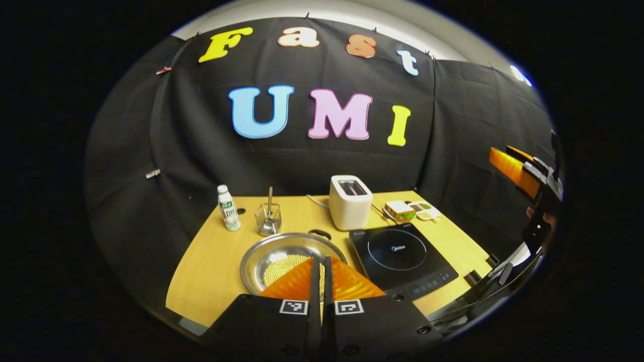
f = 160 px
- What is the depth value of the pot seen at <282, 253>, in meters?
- 0.436 m.
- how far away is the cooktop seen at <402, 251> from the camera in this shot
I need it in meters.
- 0.413 m.
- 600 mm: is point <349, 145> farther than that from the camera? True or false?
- True.
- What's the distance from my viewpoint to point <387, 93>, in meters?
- 0.796 m.
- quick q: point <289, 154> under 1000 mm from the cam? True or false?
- True.
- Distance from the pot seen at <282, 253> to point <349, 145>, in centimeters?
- 73.7 cm.
